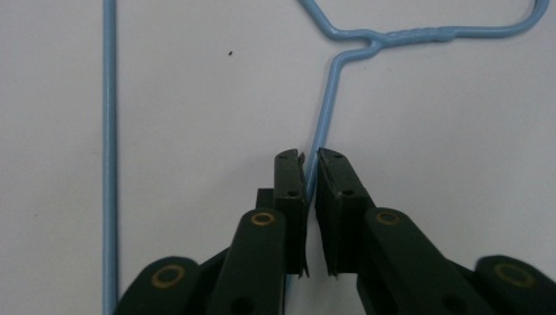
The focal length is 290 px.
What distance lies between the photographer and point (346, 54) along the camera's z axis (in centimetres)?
12.1

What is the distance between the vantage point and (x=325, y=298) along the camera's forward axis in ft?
0.34

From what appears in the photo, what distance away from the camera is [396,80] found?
0.12m

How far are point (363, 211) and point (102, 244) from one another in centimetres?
9.9

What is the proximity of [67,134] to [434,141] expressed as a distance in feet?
0.50

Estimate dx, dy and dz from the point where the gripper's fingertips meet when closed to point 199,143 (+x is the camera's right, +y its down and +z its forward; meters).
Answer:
(-0.041, -0.013, 0.003)

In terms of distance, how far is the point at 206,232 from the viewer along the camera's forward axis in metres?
0.11

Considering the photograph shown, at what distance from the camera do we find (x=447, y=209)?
0.11 metres

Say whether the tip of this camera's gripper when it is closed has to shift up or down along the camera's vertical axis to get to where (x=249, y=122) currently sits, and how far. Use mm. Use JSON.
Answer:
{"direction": "up", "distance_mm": 22}

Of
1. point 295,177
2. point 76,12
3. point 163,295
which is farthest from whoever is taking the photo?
point 76,12

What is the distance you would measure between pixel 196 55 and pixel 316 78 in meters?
0.05

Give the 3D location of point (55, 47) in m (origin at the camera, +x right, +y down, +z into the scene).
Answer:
(-0.101, -0.050, 0.128)

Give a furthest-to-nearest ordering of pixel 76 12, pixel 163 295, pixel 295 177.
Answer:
pixel 76 12 → pixel 295 177 → pixel 163 295

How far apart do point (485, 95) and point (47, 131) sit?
18.4 centimetres

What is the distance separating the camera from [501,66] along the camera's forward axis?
0.12 metres

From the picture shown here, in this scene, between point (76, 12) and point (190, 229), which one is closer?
point (190, 229)

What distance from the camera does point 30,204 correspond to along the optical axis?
0.371 feet

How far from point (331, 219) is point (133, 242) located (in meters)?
0.08

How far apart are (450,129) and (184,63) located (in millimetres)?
115

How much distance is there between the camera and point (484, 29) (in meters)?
0.12

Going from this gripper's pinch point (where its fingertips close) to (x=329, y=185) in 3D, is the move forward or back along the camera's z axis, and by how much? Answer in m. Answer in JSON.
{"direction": "back", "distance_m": 0.036}

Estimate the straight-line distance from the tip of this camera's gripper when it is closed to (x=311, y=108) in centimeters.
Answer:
2.9

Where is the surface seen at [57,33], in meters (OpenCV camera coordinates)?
(-0.102, -0.057, 0.130)

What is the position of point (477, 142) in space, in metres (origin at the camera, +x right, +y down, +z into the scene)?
(0.080, -0.006, 0.113)

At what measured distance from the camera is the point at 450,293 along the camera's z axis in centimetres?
4.6

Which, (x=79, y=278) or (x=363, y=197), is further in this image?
(x=79, y=278)

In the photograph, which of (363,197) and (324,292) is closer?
(363,197)
